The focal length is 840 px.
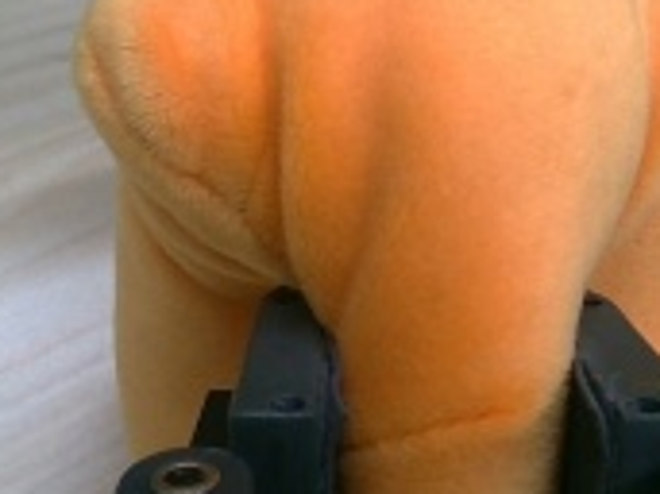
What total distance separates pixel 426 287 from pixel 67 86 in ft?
0.481

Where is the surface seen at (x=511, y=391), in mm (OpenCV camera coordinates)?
(18, 14, 81)

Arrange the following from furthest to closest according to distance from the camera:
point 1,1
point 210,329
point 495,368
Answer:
point 1,1
point 210,329
point 495,368

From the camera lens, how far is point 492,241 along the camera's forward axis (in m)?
0.082

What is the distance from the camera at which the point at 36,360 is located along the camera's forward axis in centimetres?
16.2

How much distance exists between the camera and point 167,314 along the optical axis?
11.6 centimetres

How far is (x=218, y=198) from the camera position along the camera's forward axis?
0.093 meters

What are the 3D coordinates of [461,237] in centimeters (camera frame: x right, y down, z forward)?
(1.3, -0.1, 8.2)

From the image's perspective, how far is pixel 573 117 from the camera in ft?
0.274

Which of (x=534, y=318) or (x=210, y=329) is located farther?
(x=210, y=329)

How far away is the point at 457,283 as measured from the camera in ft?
0.270

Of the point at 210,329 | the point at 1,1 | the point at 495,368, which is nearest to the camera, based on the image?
the point at 495,368

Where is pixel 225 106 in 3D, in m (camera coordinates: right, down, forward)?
(-0.011, -0.015, 0.089)

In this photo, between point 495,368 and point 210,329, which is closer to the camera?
point 495,368

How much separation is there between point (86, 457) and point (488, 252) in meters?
0.102

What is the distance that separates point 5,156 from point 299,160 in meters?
0.121

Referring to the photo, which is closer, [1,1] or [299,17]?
[299,17]

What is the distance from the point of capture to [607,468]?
0.074 meters

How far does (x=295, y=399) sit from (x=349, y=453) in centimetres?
1.3

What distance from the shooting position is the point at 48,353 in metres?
0.164

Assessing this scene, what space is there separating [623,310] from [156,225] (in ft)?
0.195

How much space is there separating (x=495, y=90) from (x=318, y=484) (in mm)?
41

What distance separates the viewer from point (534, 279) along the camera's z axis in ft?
0.268
